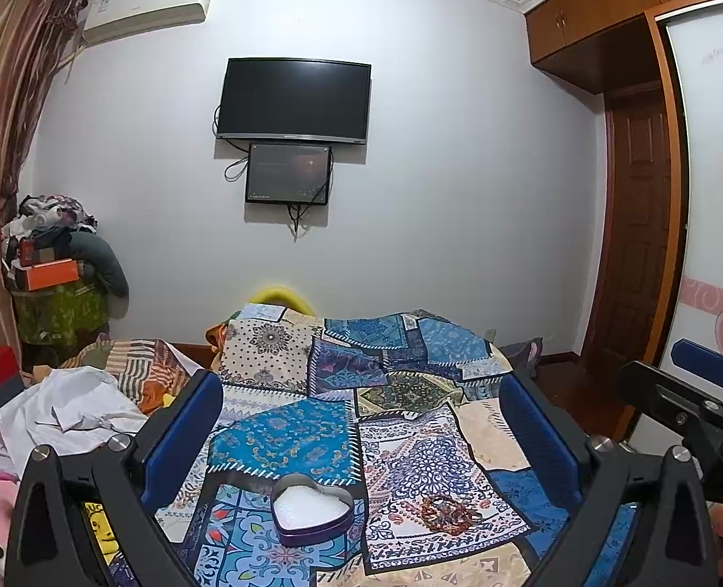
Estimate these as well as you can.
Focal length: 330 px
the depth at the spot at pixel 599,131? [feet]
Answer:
5.7
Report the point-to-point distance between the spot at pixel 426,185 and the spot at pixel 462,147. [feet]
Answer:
1.0
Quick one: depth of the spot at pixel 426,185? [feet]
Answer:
5.4
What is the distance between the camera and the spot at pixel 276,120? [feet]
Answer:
4.5
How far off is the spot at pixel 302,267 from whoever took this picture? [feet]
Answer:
5.4
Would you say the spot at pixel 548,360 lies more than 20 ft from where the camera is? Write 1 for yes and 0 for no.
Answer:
0
